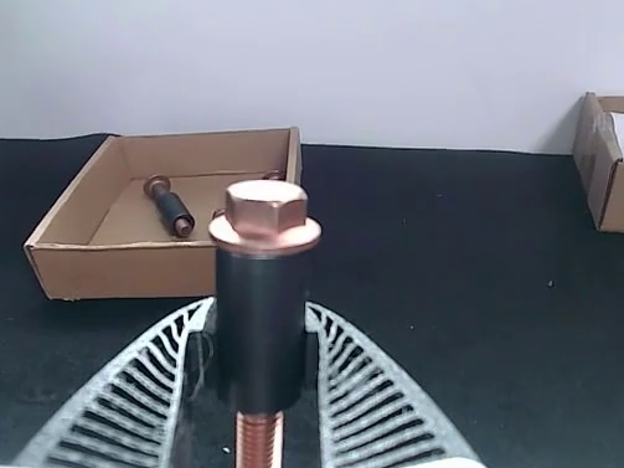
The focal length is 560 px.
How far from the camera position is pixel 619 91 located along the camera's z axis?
0.438 meters

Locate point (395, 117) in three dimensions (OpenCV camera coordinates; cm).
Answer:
(7.1, -10.0, 48.5)

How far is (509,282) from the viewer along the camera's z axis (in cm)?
35.0

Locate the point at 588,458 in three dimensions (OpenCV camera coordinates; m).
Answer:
(0.117, 0.095, 0.250)

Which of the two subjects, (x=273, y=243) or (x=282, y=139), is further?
(x=282, y=139)

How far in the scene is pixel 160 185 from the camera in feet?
1.486

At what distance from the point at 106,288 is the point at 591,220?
326 mm

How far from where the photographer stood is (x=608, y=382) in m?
0.283

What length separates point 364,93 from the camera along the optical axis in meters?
0.479

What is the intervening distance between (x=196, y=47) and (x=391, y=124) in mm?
182

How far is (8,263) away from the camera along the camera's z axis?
0.395 m

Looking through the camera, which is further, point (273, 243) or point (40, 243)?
point (40, 243)

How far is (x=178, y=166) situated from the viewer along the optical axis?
0.474m

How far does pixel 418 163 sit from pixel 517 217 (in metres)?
0.109

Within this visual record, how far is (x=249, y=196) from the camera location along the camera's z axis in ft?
0.372

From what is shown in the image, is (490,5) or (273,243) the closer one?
(273,243)

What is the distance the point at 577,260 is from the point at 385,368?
29.8 centimetres

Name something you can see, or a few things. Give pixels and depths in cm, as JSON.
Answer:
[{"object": "copper bolt", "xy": [267, 214], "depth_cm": 11.2}, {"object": "black sleeve", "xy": [259, 317], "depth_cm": 11.7}]
